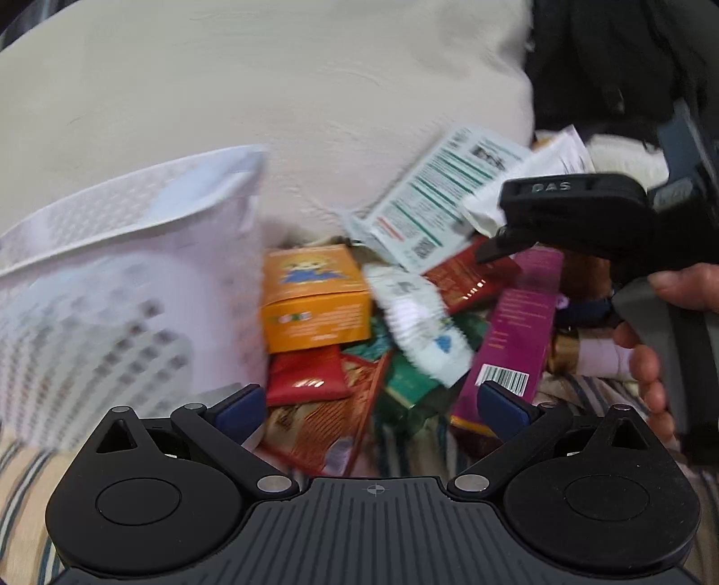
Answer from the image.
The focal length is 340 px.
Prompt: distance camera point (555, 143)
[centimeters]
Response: Approximately 27.2 centimeters.

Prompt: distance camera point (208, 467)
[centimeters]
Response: Approximately 6.2 centimeters.

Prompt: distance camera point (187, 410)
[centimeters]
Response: Approximately 8.9 centimeters.

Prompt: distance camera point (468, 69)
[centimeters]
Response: Approximately 36.5 centimeters.

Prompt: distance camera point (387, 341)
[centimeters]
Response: Approximately 26.9 centimeters.

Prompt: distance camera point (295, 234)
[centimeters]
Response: Approximately 40.1 centimeters.

